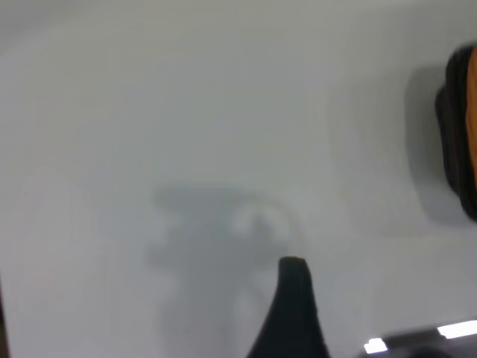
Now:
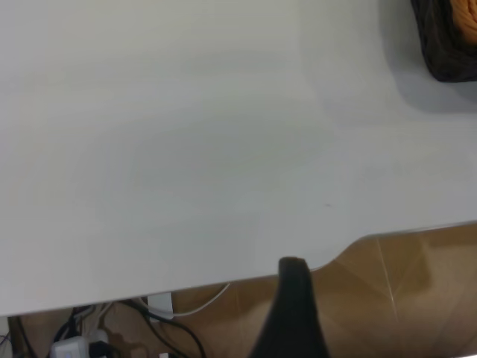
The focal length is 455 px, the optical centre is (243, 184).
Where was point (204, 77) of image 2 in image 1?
[246, 199]
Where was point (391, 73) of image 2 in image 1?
[415, 187]
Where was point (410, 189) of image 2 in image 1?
[429, 297]
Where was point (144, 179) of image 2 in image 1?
[203, 299]
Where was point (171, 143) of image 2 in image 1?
[222, 265]
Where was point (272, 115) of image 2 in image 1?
[309, 233]
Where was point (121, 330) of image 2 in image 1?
hidden
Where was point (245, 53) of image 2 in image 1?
[282, 173]
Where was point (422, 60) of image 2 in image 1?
[444, 173]
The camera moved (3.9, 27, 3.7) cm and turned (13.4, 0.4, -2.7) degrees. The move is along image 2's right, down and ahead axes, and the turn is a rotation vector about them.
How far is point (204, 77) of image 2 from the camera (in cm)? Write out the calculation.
Same point in image 1: (246, 199)
Lens distortion: small
Corrected for the turn = (246, 199) rotated by (-13.4, -0.4, 2.7) degrees = (240, 308)
Parallax in y = 308 - 77 = 231 px
Pixels from centre = 308 - 184 = 124 px
Depth = (focal length · move down - pixels from centre · move ahead) / parallax = (455 · 27 - 124 · 3.7) / 231 = (12285 - 458.8) / 231 = 11826.2 / 231 = 51.2 cm
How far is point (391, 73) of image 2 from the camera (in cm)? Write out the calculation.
Same point in image 1: (415, 187)
Lens distortion: small
Corrected for the turn = (415, 187) rotated by (-13.4, -0.4, 2.7) degrees = (414, 304)
Parallax in y = 304 - 73 = 231 px
Pixels from centre = 304 - 184 = 120 px
Depth = (focal length · move down - pixels from centre · move ahead) / parallax = (455 · 27 - 120 · 3.7) / 231 = (12285 - 444) / 231 = 11841 / 231 = 51.3 cm
